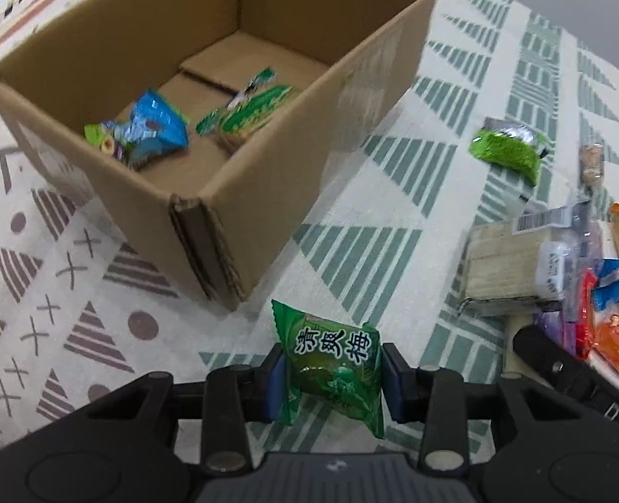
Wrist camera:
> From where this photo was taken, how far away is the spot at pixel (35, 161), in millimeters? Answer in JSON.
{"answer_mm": 150}
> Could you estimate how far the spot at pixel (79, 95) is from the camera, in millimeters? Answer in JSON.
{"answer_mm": 173}
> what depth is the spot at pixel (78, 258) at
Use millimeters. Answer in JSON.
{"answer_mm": 186}
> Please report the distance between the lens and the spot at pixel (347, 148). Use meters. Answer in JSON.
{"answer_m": 0.179}
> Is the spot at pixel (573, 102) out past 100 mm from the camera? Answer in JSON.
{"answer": true}
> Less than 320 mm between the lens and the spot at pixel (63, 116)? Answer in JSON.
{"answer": true}
